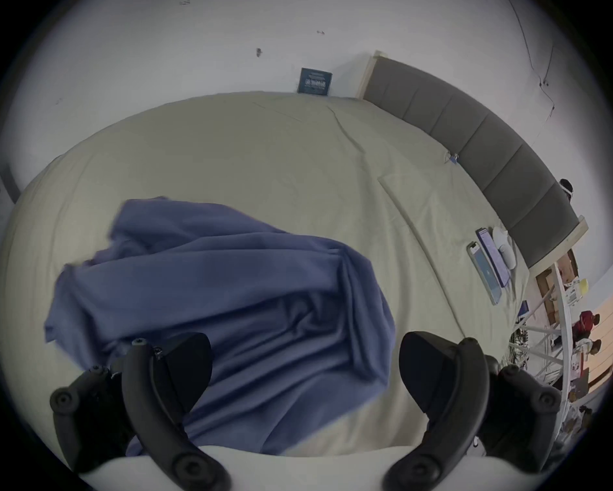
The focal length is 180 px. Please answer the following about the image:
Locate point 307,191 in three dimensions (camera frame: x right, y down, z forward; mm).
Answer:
(2, -85, 281)

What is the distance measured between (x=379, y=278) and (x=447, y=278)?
6.46 inches

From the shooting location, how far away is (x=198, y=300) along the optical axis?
116 mm

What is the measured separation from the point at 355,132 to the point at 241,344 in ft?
1.882

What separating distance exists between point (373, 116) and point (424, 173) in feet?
1.306

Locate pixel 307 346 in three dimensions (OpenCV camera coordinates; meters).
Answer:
(0.001, 0.082, 0.136)

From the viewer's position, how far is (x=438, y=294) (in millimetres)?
246

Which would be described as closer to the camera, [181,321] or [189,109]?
[181,321]

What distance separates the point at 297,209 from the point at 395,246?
6.42 inches

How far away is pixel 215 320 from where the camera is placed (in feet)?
0.410

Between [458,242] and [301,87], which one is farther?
[301,87]

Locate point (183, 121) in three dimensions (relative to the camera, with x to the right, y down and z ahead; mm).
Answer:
(-330, -334, 347)

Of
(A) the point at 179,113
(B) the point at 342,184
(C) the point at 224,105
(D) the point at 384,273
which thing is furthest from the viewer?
(C) the point at 224,105

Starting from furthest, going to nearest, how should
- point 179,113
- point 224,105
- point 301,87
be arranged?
point 301,87 > point 224,105 > point 179,113

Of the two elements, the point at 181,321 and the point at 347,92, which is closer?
the point at 181,321

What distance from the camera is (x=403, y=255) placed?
0.873 feet

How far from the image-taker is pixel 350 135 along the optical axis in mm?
447

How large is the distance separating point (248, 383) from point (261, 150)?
35.5 cm

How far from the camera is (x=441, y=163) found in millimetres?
528

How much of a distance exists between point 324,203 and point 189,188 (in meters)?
0.208

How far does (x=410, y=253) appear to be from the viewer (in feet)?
0.894

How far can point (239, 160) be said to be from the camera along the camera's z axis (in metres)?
0.286

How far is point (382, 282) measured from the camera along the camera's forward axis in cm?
23.0
